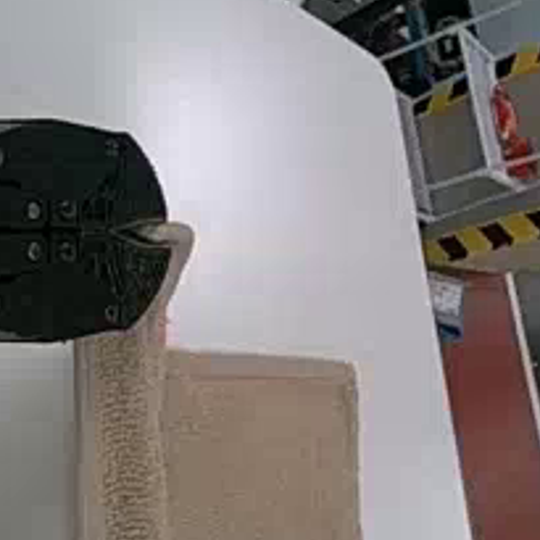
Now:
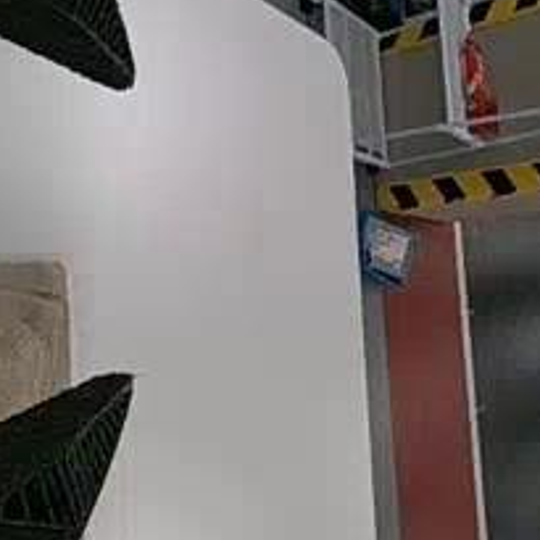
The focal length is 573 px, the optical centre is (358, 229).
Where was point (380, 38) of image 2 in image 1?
[414, 103]
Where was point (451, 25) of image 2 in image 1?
[479, 79]
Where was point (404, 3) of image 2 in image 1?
[432, 69]
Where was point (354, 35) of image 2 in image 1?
hidden
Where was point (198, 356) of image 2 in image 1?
[292, 292]
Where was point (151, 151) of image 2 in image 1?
[243, 125]
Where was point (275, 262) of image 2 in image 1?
[346, 226]
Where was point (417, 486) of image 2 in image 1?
out of view
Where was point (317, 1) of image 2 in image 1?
hidden
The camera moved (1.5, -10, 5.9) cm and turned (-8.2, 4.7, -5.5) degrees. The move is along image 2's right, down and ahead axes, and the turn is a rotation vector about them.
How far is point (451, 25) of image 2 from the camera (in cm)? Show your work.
Match in image 1: (479, 79)
Lens distortion: small
Without the rotation = (479, 79) rotated by (8.2, -4.7, 5.5) degrees = (453, 1)
Shift in y = 1 - 25 = -24 px
Pixels from centre = 1 - 229 = -228 px
Depth = (focal length * move down - pixels from centre * move ahead) / shift = (573 * (-10) - (-228) * 5.9) / (-24) = (-5730 - (-1345.2)) / (-24) = -4384.8 / (-24) = 182.7 cm
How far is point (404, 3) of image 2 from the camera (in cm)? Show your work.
Match in image 1: (432, 69)
Lens distortion: small
Without the rotation = (432, 69) rotated by (8.2, -4.7, 5.5) degrees = (407, -16)
Shift in y = -16 - 3 = -19 px
Pixels from centre = -16 - 229 = -245 px
Depth = (focal length * move down - pixels from centre * move ahead) / shift = (573 * (-10) - (-245) * 5.9) / (-19) = (-5730 - (-1445.5)) / (-19) = -4284.5 / (-19) = 225.5 cm
